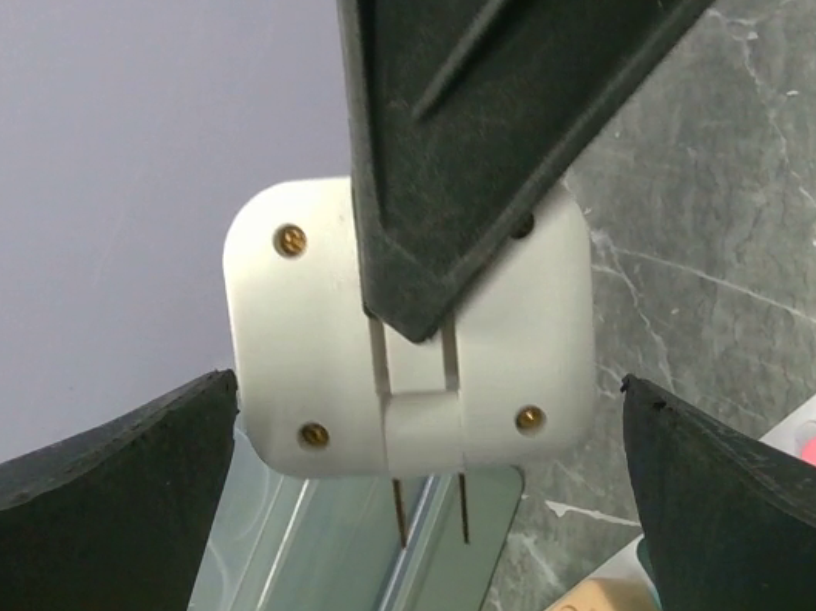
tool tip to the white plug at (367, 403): 1.1 in
